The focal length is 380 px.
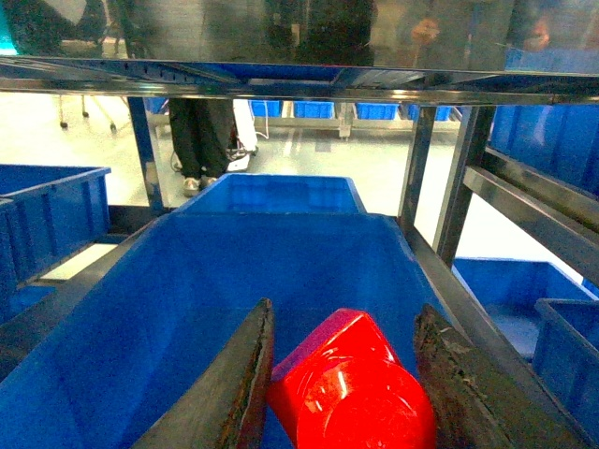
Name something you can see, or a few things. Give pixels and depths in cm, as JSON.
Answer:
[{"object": "red block", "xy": [352, 387], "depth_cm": 7.5}, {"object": "shelf", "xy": [450, 178], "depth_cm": 90.9}, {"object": "blue box", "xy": [140, 336], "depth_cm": 42.9}]

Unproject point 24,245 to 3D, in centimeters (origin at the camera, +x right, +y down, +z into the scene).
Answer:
(-52.9, 2.4, 70.8)

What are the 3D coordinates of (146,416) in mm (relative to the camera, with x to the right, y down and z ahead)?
(-173, 202, 409)

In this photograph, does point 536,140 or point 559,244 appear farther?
point 536,140

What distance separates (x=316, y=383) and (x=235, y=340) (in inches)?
0.75

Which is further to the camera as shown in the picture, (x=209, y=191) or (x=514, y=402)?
(x=209, y=191)

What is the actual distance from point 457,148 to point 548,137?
0.715 feet

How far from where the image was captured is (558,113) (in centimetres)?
67.2

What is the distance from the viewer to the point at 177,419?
0.202ft

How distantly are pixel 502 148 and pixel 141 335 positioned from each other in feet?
2.59

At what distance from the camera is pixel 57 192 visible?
75.4 cm

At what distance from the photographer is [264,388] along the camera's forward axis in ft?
0.28

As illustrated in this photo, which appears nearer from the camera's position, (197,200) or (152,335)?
(152,335)

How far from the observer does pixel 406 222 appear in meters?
0.89

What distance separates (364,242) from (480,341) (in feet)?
0.68

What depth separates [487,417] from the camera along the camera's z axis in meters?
0.07

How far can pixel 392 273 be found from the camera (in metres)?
0.47

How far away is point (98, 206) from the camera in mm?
891
